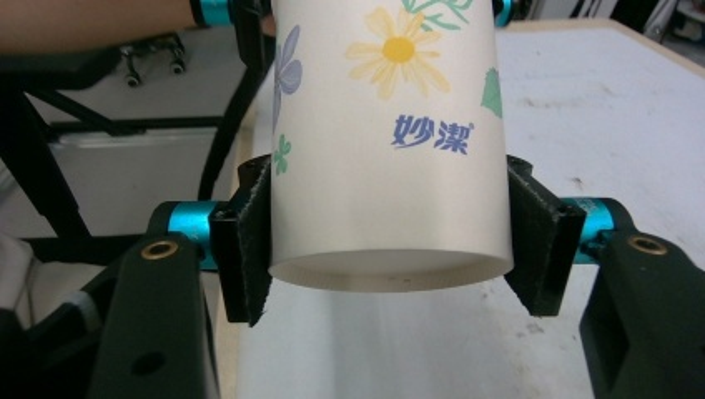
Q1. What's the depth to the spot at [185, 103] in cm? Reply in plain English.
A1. Estimated at 173.5 cm.

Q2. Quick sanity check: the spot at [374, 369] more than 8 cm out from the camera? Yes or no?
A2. Yes

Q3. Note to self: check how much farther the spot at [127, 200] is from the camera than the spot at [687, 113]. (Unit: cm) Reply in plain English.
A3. Around 92.1 cm deeper.

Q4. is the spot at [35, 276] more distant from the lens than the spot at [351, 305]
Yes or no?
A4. Yes

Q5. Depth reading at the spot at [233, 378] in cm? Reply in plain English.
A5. Estimated at 18.3 cm.

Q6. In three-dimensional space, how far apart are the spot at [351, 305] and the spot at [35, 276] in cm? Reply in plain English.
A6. Close to 36.7 cm.

